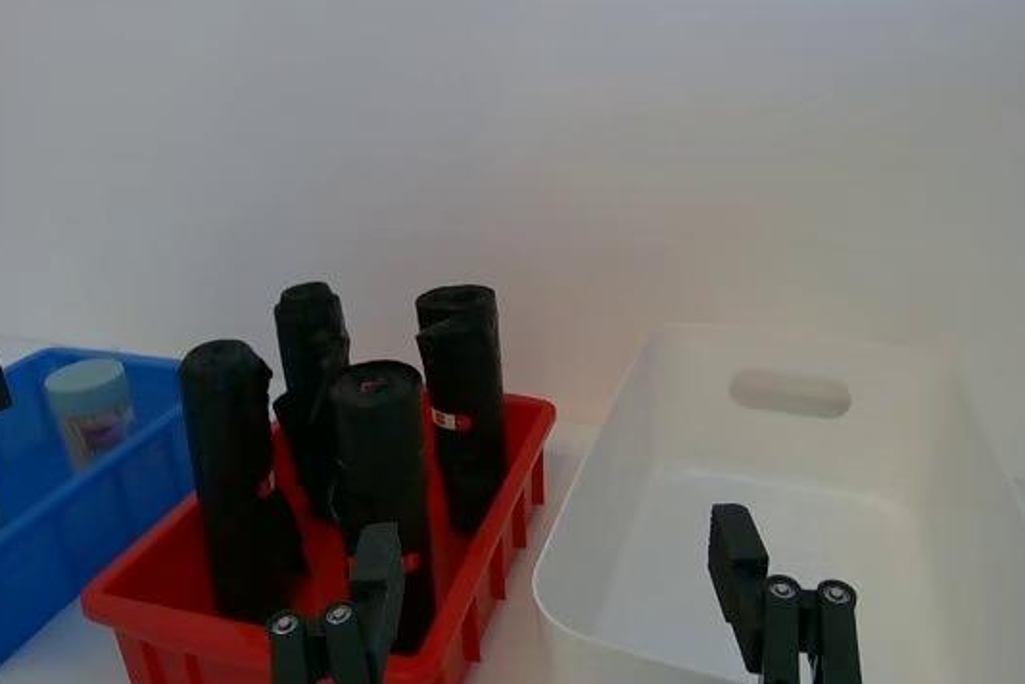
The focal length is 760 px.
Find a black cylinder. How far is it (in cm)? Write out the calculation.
Pixel: (254, 540)
Opposite edges: (195, 489), (271, 476)
Apparent size = sqrt((271 - 195)^2 + (489 - 476)^2) = 77 px
Physical size: about 3.7 cm
Depth = focal length * physical size / apparent size = 760 * 3.7 / 77 = 36.5 cm
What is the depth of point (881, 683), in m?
0.38
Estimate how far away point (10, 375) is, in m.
0.56
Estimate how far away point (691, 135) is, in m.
0.52
